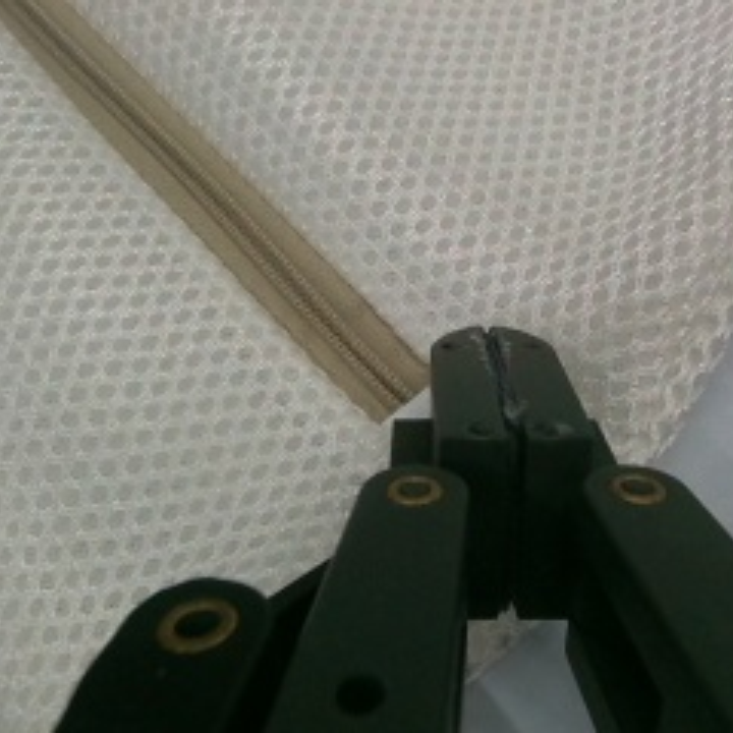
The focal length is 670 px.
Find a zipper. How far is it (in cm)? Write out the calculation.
Pixel: (215, 184)
Endpoints: (180, 218), (233, 168)
Apparent size = sqrt((233 - 180)^2 + (218 - 168)^2) = 73 px
Real size ≈ 1.4 cm
Distance = focal length * real size / apparent size = 670 * 1.4 / 73 = 12.8 cm
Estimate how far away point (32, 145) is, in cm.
12.9
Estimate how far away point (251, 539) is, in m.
0.093
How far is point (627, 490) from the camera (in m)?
0.072
